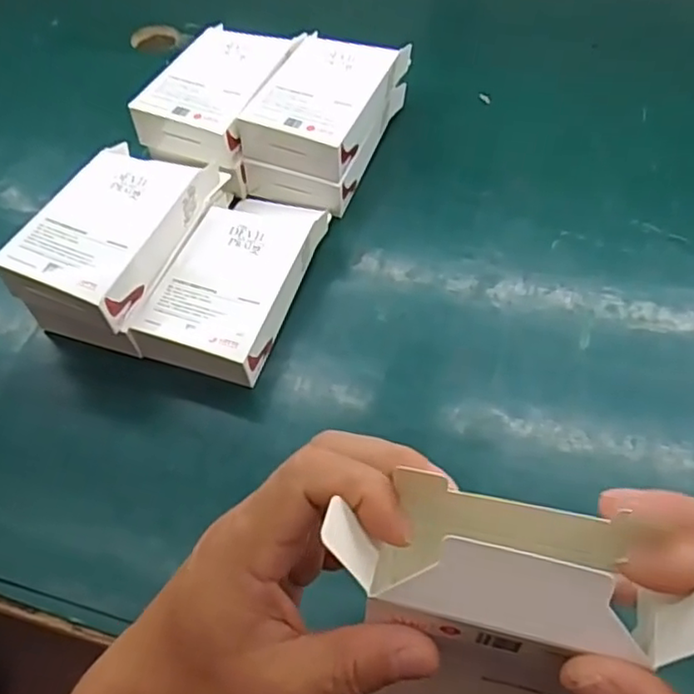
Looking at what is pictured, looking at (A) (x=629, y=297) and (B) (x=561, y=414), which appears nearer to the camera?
(B) (x=561, y=414)

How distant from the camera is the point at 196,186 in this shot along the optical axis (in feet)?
1.69

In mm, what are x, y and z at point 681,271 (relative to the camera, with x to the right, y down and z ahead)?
(279, -63, 540)

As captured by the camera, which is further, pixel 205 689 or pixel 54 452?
pixel 54 452

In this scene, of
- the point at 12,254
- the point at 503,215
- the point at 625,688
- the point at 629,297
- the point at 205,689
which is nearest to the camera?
the point at 625,688

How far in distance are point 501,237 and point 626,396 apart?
176 mm

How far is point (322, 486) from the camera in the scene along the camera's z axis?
22.2cm

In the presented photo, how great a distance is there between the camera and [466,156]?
62.5 centimetres

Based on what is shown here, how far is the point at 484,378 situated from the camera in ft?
1.60

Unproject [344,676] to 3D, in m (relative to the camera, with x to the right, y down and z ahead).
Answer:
(-0.001, 0.113, 0.222)

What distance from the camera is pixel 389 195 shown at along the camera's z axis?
0.60 m

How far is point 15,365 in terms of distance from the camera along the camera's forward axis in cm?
52.1

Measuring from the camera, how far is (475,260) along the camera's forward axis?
558mm

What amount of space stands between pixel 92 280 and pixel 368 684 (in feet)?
1.12

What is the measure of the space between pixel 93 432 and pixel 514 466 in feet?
1.01

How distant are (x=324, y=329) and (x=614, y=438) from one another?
23.3 cm

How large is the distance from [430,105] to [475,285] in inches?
9.81

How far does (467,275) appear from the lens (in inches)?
21.65

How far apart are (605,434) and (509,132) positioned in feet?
1.08

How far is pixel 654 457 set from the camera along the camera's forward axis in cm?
45.0

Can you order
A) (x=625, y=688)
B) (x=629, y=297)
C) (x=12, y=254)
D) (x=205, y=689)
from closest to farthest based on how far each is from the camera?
1. (x=625, y=688)
2. (x=205, y=689)
3. (x=12, y=254)
4. (x=629, y=297)

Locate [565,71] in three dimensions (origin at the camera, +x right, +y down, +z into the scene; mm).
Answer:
(268, -338, 792)

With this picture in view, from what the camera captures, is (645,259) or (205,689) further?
(645,259)
